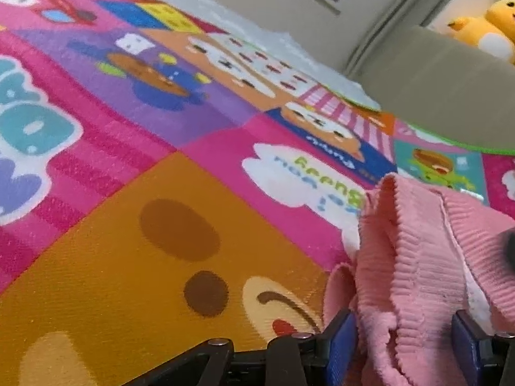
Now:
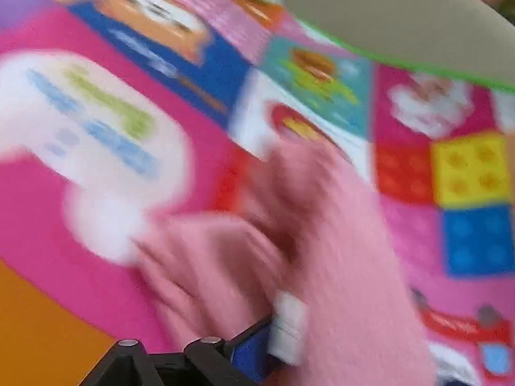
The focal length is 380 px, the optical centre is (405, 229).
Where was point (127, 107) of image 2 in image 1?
[344, 186]
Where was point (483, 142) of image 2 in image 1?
out of view
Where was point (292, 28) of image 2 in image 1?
[407, 132]
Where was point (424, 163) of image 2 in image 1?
out of view
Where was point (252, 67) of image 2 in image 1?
[393, 165]
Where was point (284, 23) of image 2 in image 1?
[399, 128]
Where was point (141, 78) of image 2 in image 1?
[341, 169]
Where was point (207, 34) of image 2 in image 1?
[356, 140]
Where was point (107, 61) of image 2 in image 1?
[315, 156]
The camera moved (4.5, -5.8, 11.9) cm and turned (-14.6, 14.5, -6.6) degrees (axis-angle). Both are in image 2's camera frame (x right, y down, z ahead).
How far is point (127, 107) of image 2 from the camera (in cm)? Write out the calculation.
In image 1: (344, 186)
Lens distortion: too large to triangulate
Depth by eye ~ 18.1 cm
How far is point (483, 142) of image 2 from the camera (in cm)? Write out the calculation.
In image 1: out of view, so can't triangulate
Depth by eye ~ 50.9 cm
